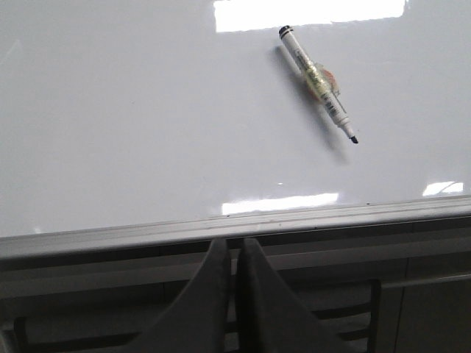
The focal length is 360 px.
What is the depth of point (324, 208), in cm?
35.1
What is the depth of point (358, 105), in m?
0.38
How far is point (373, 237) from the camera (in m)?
0.36
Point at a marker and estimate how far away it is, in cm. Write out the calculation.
Position in the image: (321, 86)
Edges: (284, 26), (355, 143)
Span in the image = sqrt((355 - 284)**2 + (143 - 26)**2) = 137 px
True span ~ 13.6 cm
Depth = focal length * true span / span in the image = 360 * 13.6 / 137 = 35.7 cm
